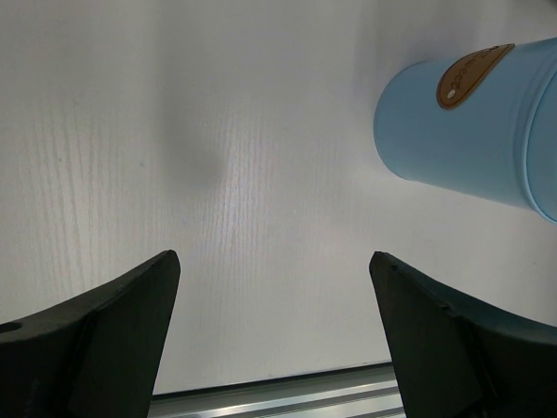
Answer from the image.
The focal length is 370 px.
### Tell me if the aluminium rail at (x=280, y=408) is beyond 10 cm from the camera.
Yes.

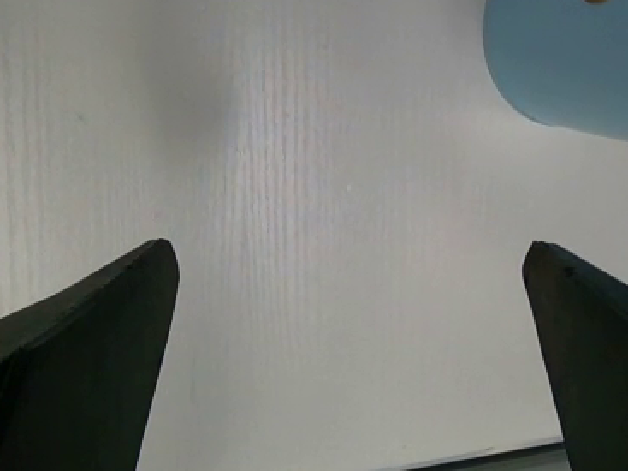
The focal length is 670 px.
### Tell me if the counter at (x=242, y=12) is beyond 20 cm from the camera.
Yes.

